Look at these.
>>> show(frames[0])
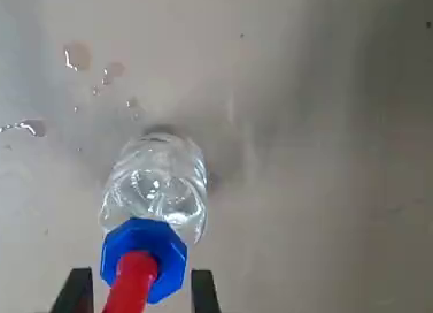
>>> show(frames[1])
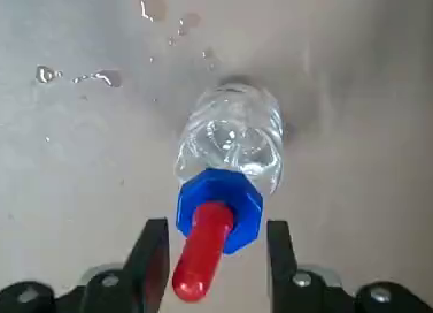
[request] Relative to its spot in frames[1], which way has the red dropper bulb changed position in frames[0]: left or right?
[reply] Left.
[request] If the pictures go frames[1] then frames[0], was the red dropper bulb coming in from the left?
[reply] No.
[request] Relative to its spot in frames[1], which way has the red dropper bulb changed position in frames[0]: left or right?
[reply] Left.
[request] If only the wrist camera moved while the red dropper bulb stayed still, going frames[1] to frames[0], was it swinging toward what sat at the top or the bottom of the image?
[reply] The top.
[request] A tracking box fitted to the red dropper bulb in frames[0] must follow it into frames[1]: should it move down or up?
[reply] Up.
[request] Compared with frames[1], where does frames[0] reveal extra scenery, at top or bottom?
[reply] Top.
